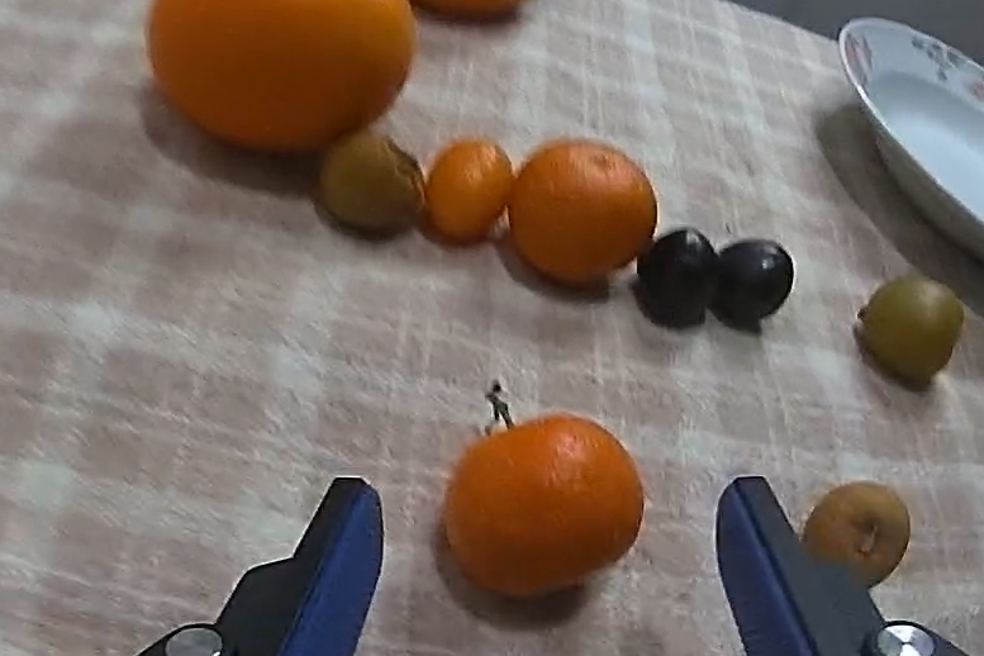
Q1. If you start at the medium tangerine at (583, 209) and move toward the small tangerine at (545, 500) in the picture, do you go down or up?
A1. Down.

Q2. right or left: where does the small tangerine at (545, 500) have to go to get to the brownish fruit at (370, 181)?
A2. Left.

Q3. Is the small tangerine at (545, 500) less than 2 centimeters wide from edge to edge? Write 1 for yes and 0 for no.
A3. 0

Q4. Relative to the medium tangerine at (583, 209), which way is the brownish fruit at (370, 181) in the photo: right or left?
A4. Left.

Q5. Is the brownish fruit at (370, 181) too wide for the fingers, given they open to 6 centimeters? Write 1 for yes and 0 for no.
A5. 0

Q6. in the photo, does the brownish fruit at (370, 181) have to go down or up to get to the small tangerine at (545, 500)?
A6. Down.

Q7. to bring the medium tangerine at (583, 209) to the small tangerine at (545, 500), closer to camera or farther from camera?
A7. Closer.

